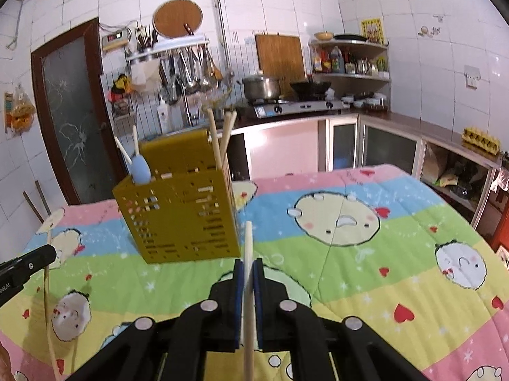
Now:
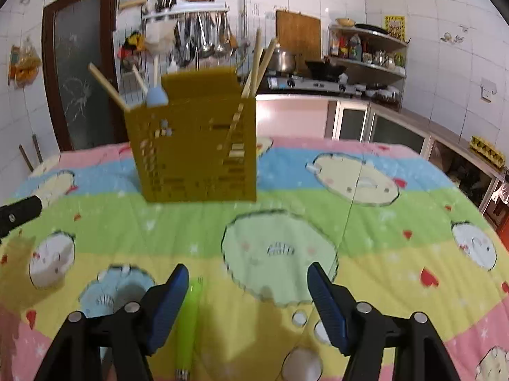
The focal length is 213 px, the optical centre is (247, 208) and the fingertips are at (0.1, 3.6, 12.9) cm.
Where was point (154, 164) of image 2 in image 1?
[146, 233]
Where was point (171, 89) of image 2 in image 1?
[152, 159]
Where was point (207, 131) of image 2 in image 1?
[187, 202]
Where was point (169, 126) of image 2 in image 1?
[154, 202]
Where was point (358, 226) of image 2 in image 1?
[334, 271]
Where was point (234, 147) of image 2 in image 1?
[212, 215]
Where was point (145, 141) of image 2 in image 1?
[135, 214]
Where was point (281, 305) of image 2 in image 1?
[259, 350]
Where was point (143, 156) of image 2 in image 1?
[135, 226]
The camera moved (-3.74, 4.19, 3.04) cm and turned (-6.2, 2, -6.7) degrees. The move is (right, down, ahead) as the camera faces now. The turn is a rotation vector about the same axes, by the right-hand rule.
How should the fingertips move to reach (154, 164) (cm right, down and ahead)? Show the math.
Match in image 1: (146, 233)
Lens distortion: too large to triangulate
Depth ~ 23.7 cm
Right of the camera ~ -11.2 cm
Down from the camera ~ -5.4 cm
From the fingertips = (right, down, depth) - fingertips = (-11.2, -5.4, 23.7) - (0.1, 3.6, 12.9) = (-11.3, -9.0, 10.8) cm
Between the fingers? no
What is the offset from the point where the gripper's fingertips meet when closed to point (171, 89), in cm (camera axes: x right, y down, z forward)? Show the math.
Match in image 1: (152, 159)
Lens distortion: too large to triangulate
Depth ~ 24.7 cm
Right of the camera ~ -10.5 cm
Down from the camera ~ -16.6 cm
From the fingertips = (right, down, depth) - fingertips = (-10.5, -16.6, 24.7) - (0.1, 3.6, 12.9) = (-10.6, -20.2, 11.8) cm
Between the fingers? no
